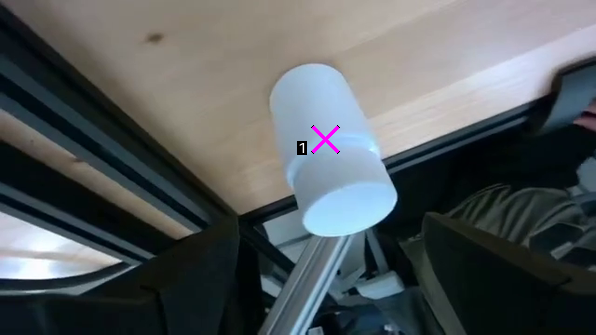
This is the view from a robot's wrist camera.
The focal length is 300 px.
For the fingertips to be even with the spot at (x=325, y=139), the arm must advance 0.020 m.
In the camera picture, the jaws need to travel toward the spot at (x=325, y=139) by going up.
